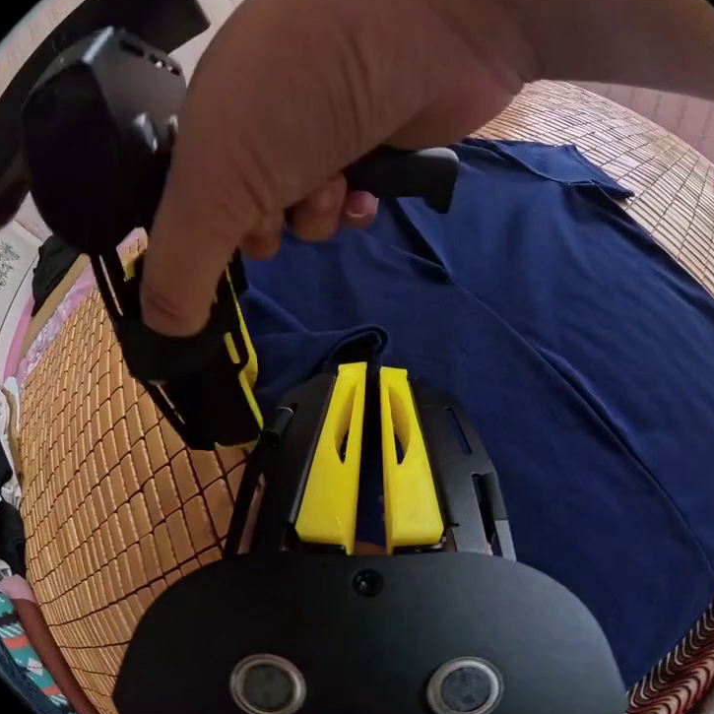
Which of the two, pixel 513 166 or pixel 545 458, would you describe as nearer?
pixel 545 458

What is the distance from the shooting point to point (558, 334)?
16.3 centimetres

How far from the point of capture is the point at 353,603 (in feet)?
0.134

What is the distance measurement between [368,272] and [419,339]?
80 mm

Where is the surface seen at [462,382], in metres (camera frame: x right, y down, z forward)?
(0.066, 0.016, 0.165)

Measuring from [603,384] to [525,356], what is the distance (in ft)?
0.201

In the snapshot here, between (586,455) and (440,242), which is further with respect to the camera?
(440,242)

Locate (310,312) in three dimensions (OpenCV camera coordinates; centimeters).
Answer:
(-3.8, -3.6, 22.2)

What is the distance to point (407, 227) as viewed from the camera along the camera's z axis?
247mm

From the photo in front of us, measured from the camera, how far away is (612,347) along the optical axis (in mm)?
147

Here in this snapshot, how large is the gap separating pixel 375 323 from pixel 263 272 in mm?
133

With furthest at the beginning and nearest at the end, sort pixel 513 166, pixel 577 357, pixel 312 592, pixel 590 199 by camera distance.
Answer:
pixel 513 166 > pixel 590 199 > pixel 577 357 > pixel 312 592

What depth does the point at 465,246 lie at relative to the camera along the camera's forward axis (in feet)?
0.721

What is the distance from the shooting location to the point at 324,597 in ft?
0.138

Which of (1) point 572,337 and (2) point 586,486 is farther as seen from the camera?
(1) point 572,337

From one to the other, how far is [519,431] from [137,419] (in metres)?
0.324

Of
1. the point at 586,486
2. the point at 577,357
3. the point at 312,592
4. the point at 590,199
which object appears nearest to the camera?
the point at 312,592

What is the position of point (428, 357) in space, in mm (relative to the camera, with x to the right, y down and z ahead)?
(48, 0, 179)

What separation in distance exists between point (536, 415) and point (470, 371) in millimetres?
51

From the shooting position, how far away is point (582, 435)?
12.9cm

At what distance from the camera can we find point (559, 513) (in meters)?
0.114

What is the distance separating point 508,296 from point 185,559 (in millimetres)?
315

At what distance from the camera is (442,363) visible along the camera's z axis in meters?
0.175
